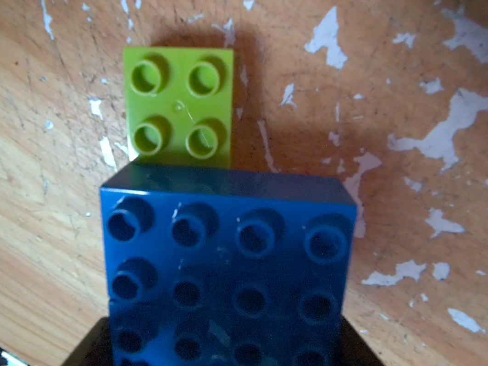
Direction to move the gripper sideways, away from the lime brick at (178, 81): right.
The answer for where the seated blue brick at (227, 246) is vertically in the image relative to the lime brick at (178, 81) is down.
